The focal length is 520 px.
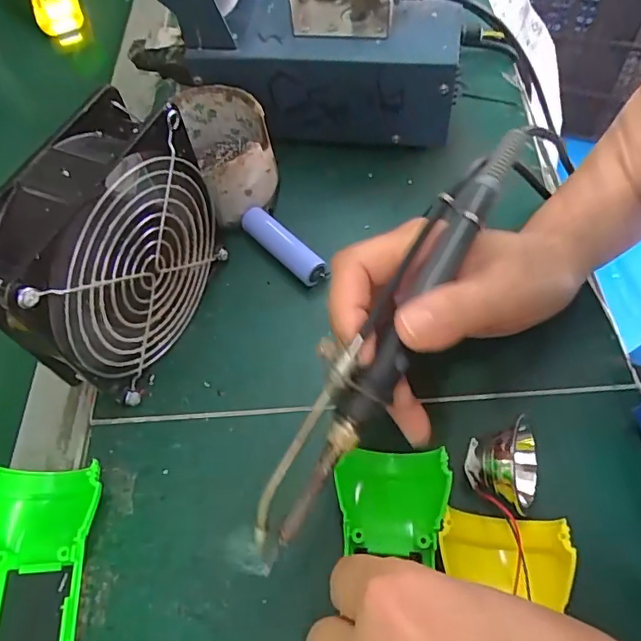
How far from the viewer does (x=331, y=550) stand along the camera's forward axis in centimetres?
24.9

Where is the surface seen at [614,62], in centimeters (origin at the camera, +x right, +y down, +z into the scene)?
(66.9, -58.6, 117.0)

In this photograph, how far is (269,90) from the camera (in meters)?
0.347

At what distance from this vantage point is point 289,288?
1.061 feet

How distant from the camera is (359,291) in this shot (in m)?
0.215

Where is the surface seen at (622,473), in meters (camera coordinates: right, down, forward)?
(0.149, 0.076, 0.255)

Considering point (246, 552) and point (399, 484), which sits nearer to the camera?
point (246, 552)

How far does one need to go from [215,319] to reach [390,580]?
19.6 cm

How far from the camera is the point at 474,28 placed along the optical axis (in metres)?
0.369

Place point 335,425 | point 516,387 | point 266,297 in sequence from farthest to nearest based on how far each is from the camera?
1. point 266,297
2. point 516,387
3. point 335,425

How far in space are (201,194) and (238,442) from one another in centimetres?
13.4

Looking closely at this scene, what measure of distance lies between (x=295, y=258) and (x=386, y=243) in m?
0.109

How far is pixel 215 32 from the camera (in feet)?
1.064

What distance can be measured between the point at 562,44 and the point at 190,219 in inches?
45.59

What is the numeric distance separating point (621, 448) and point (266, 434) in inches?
7.15

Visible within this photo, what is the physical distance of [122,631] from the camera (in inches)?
9.18

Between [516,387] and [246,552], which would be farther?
[516,387]

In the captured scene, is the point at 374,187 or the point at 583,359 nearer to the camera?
the point at 583,359

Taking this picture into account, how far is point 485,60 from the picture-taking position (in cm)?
41.2

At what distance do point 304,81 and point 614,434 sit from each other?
10.93 inches

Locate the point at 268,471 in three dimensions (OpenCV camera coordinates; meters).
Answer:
(-0.027, 0.077, 0.265)

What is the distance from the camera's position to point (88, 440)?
283 millimetres

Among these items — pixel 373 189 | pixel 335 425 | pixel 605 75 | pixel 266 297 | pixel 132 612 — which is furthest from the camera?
pixel 605 75
